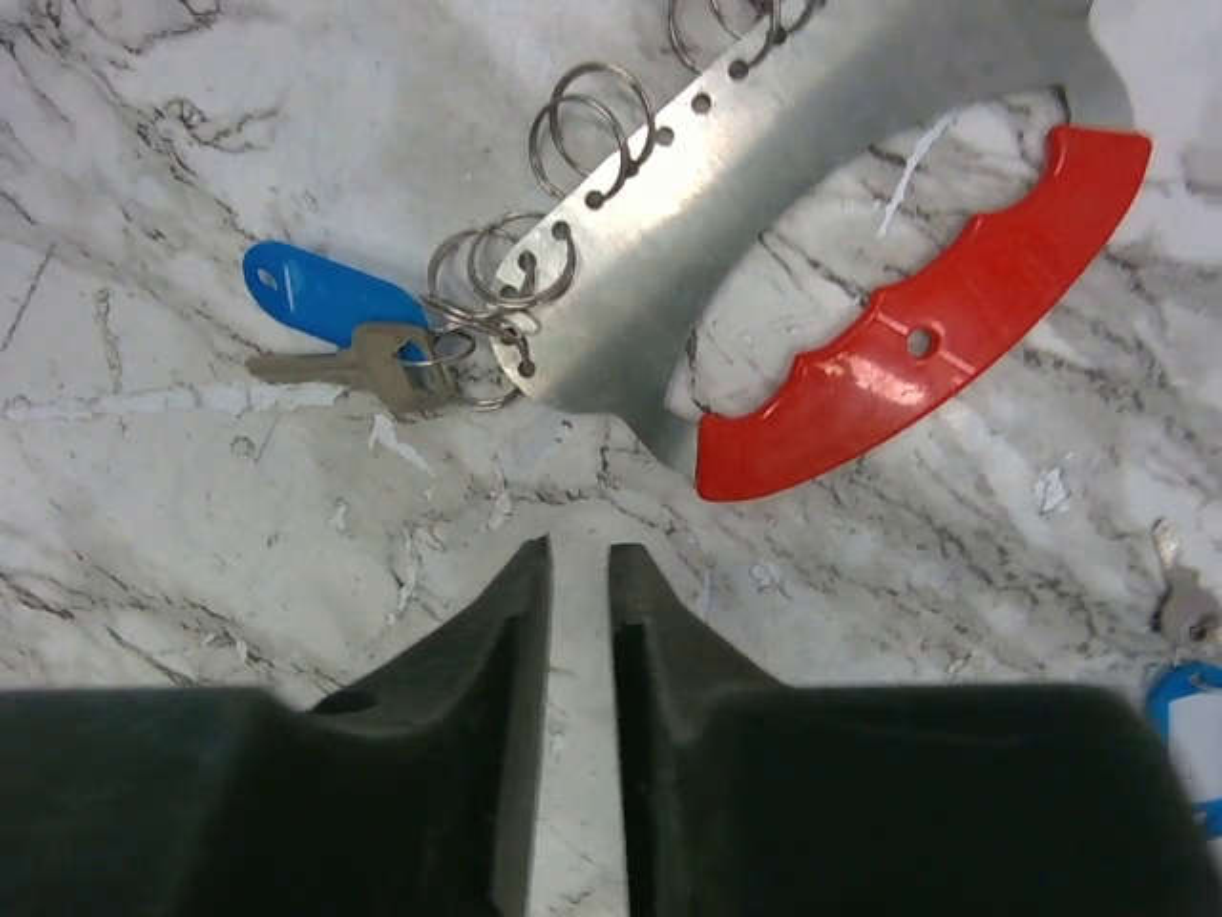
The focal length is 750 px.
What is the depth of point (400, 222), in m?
0.174
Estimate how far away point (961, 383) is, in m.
0.166
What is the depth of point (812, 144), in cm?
16.2
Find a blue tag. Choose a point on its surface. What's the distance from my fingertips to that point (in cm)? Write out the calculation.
Where the fingertips would meet: at (580, 554), depth ~ 14.9 cm
Blue tag: at (312, 295), depth ~ 17.1 cm
Ahead = object depth - fingertip depth = 17.1 - 14.9 = 2.2 cm
Right of the fingertips ~ -6.2 cm
Down from the fingertips ~ -5.6 cm
Total distance = sqrt(ahead**2 + right**2 + down**2) = sqrt(2.2**2 + (-6.2)**2 + (-5.6)**2) = 8.6 cm
